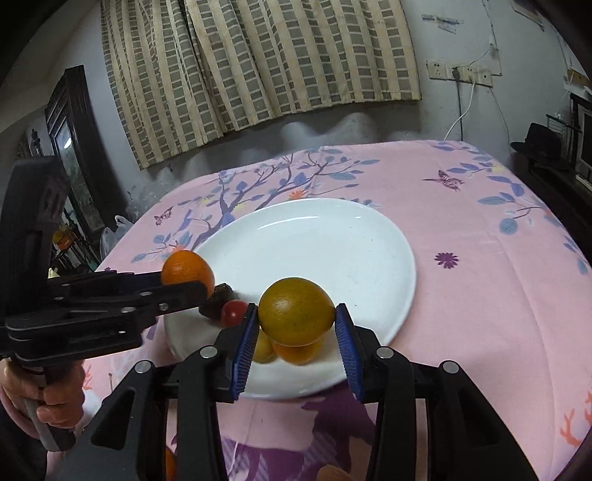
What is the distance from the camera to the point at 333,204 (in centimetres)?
28.6

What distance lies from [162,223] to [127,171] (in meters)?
1.149

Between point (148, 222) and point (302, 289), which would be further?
point (148, 222)

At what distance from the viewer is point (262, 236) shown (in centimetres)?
30.3

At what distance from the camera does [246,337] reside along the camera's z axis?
0.291 feet

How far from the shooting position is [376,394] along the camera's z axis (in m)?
0.061

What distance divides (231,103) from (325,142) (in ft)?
1.400

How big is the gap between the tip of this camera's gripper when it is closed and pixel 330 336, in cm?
5.3

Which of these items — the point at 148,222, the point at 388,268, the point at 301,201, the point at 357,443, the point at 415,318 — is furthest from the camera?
the point at 148,222

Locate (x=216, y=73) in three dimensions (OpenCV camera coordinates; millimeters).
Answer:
(-296, -652, 605)

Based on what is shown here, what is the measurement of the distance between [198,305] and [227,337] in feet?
0.242

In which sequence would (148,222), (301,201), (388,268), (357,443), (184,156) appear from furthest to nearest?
(184,156) → (148,222) → (301,201) → (388,268) → (357,443)

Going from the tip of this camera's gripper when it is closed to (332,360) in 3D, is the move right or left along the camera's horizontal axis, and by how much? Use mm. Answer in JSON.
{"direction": "right", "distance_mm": 24}

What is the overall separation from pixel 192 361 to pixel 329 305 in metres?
0.079

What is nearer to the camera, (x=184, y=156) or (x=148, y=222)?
(x=148, y=222)

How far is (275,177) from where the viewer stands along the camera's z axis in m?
0.455

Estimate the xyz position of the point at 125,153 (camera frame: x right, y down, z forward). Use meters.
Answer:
(-1.100, -0.631, 1.044)

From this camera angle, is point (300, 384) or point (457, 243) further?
point (457, 243)

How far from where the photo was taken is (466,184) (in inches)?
11.35

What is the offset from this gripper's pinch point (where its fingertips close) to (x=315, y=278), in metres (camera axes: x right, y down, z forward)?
(0.017, -0.010, 0.103)

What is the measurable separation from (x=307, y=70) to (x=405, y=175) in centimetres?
62.1

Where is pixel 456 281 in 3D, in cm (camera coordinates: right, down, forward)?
(15.1, 2.8, 17.7)

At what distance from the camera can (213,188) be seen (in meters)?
0.521

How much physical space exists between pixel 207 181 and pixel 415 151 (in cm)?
53.0

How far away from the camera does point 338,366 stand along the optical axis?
0.138 meters

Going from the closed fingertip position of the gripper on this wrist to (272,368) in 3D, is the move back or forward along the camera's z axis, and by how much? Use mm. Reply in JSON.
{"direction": "forward", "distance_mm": 31}

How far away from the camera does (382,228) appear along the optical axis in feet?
0.756
